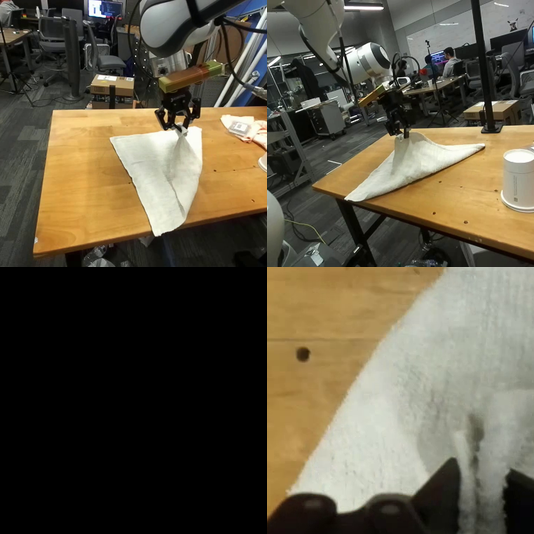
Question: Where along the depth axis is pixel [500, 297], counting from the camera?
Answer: The camera is separated from pixel [500, 297] by 18.4 cm.

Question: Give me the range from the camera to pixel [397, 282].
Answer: Pixel [397, 282] has a depth from the camera of 29.9 cm.

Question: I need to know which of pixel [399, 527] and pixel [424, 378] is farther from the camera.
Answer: Seen from the camera, of pixel [399, 527] and pixel [424, 378] the further one is pixel [424, 378].

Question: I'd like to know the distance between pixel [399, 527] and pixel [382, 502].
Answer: Taking depth into account, pixel [399, 527] and pixel [382, 502] are 1.2 cm apart.

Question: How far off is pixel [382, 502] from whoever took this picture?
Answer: Looking through the camera, pixel [382, 502] is about 12.2 cm away.

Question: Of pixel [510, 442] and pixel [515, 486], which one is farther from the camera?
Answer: For pixel [515, 486] versus pixel [510, 442], the deeper object is pixel [510, 442].

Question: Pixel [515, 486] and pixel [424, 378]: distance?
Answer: Pixel [515, 486] and pixel [424, 378] sit about 5.5 cm from each other.

